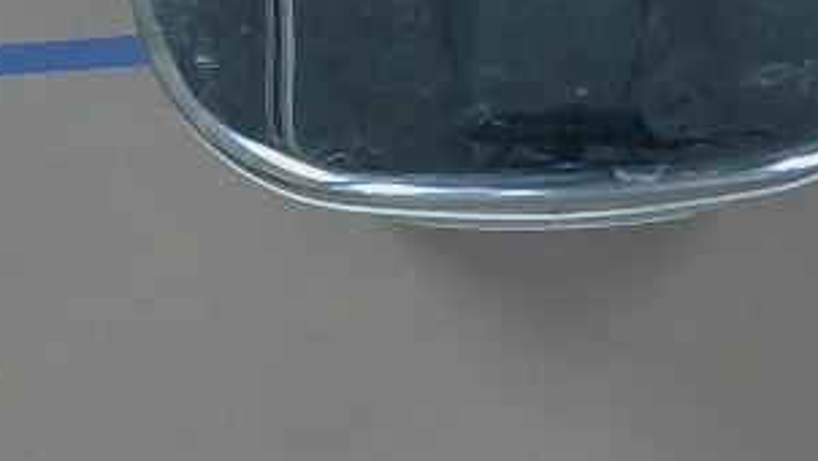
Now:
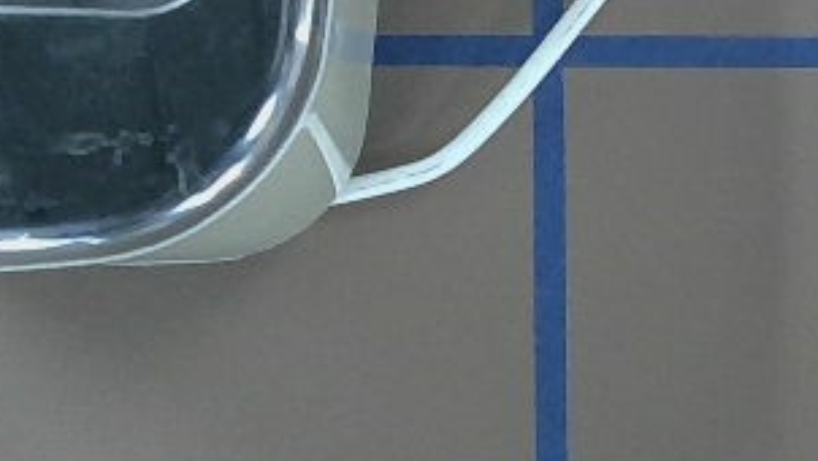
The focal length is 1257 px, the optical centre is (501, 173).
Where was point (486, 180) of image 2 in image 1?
out of view
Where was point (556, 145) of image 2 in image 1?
out of view
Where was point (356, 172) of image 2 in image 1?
hidden
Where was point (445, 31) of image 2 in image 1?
out of view
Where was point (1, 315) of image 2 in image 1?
[446, 288]
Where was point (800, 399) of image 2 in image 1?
out of view
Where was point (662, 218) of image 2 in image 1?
out of view
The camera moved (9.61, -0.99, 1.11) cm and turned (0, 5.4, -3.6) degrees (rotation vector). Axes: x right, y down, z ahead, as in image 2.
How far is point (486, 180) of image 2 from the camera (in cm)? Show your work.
In image 1: out of view, so can't triangulate
Estimated depth ≈ 39.6 cm
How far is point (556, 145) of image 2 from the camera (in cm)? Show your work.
In image 1: out of view, so can't triangulate
Estimated depth ≈ 39.8 cm
